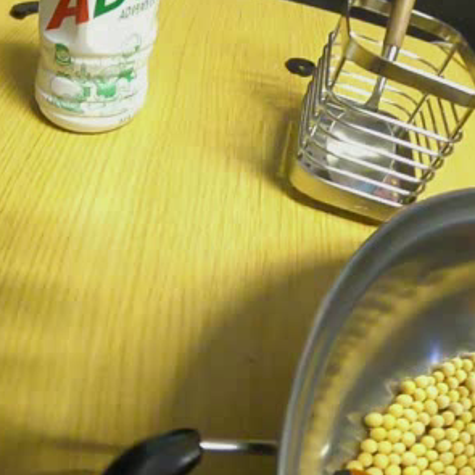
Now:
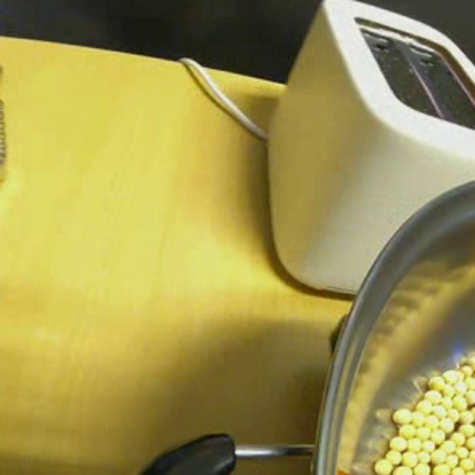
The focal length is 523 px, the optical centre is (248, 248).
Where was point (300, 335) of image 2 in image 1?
out of view
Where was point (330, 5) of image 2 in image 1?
out of view
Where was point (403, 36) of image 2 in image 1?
out of view
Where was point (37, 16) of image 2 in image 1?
out of view
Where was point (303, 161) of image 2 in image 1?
out of view
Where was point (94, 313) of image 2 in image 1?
out of view
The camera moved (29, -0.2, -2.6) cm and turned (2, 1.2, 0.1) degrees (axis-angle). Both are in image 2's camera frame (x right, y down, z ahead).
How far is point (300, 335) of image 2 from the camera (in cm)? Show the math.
Same point in image 1: out of view, so can't triangulate
Estimated depth ≈ 35.4 cm
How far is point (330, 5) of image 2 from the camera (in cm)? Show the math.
Same point in image 1: out of view, so can't triangulate
Estimated depth ≈ 38.0 cm
